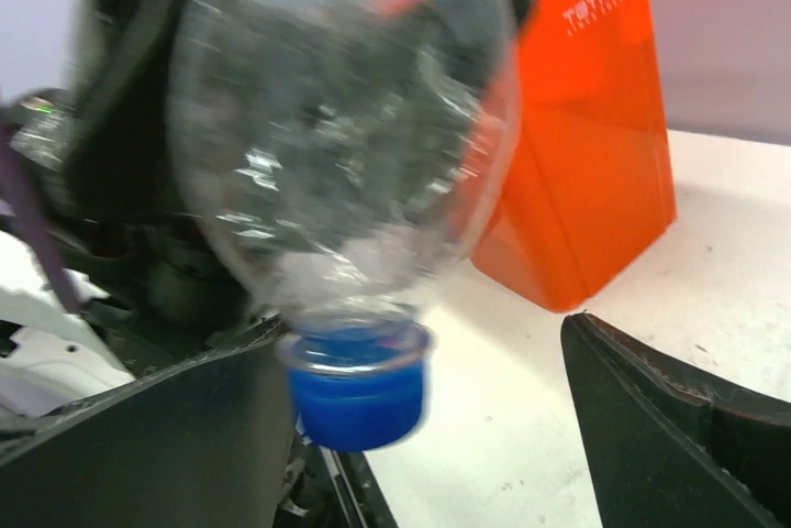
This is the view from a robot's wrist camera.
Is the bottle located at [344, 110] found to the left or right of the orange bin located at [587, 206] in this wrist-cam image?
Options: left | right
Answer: left
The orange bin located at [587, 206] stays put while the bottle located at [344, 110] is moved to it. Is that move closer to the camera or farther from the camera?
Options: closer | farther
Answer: farther
